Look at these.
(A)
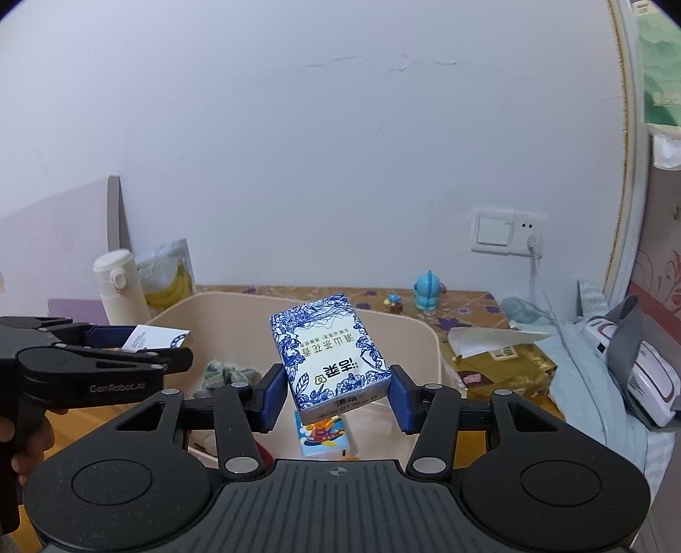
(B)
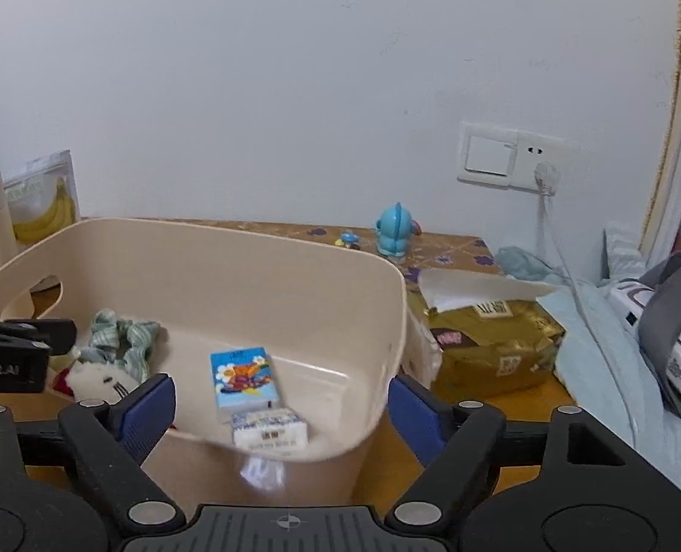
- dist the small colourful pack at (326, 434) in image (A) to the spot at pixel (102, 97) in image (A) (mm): 848
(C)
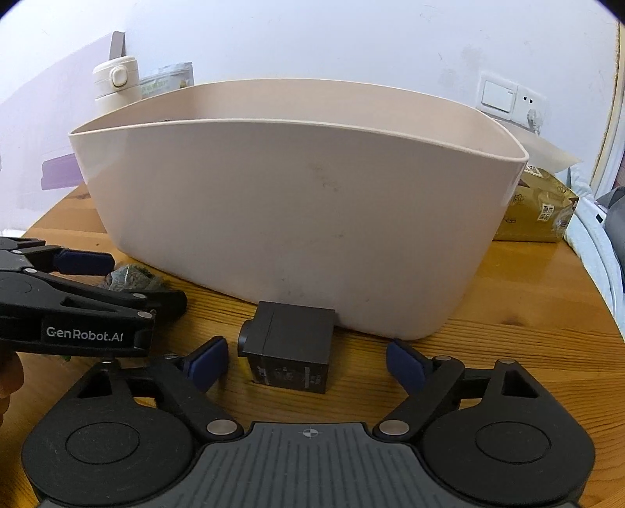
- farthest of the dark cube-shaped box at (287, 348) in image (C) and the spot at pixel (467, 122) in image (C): spot at pixel (467, 122) in image (C)
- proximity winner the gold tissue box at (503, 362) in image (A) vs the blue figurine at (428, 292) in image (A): gold tissue box
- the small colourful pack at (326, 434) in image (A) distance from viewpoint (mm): 290
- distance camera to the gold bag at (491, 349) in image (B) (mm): 342
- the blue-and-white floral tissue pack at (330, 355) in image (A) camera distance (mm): 132
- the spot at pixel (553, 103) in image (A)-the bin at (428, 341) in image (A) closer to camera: bin at (428, 341) in image (A)
